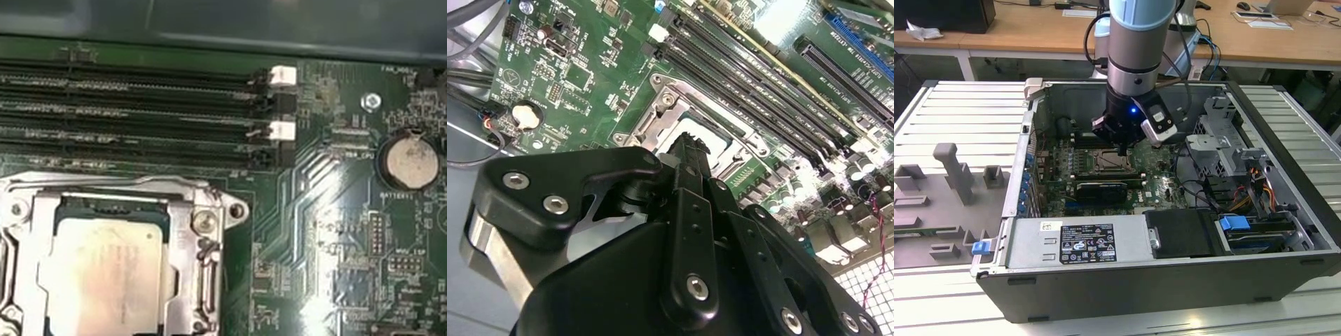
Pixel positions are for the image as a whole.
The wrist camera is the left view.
Operator: Tell me the distance between the camera and the point at 123,15. No need to be exact.
Robot: roughly 20cm
Operator: I'd like the distance from the camera to the point at 8,299. No need to be exact.
Robot: roughly 20cm
Operator: Tell me how far into the scene the point at 379,136 sits, measured from the camera. No need to be exact.
Robot: roughly 24cm
Operator: Between the point at 123,15 and the point at 198,80, how far is it? No need to be exact.
Robot: roughly 4cm
Operator: Depth reading at the cpu cover at pixel 109,206? No need to be exact.
Robot: roughly 21cm
